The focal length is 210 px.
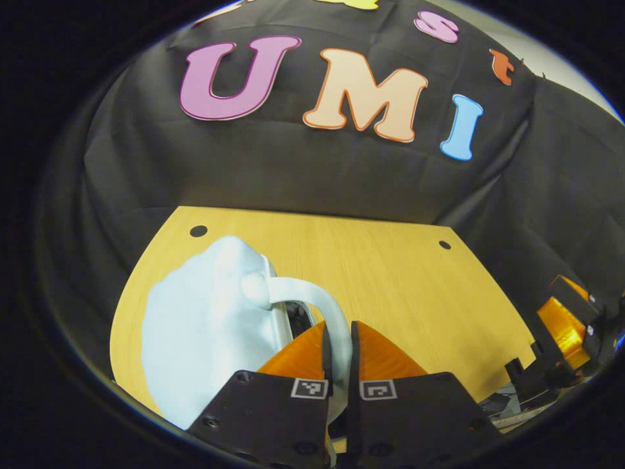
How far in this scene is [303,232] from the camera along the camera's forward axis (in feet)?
2.02

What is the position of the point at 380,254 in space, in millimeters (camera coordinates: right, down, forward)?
(196, 65, 577)

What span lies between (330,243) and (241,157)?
376mm

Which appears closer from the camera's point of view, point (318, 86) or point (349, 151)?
point (318, 86)

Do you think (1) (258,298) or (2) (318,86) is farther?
(2) (318,86)

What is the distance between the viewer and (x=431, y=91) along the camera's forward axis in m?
0.42

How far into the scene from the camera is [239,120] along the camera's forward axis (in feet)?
1.45

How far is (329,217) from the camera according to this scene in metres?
0.70

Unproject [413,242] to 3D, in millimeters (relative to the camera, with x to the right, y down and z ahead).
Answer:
(340, 30, 649)

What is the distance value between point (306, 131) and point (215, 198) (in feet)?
1.16

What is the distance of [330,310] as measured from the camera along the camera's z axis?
0.410 feet

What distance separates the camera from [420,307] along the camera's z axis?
422mm

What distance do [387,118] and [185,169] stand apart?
607 mm

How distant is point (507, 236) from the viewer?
66.3 centimetres

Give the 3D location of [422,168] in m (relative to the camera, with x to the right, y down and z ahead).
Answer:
(0.357, -0.257, 0.595)

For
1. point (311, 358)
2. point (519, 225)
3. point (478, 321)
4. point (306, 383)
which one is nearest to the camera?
point (306, 383)

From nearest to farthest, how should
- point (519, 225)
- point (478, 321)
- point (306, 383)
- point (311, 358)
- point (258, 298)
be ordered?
point (306, 383)
point (311, 358)
point (258, 298)
point (478, 321)
point (519, 225)

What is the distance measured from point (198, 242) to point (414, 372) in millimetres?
578

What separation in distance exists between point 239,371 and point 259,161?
1.858ft

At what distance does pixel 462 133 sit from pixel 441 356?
0.78 metres

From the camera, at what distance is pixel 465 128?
497 millimetres

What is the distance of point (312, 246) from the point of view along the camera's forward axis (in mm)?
569

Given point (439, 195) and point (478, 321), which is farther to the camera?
point (439, 195)
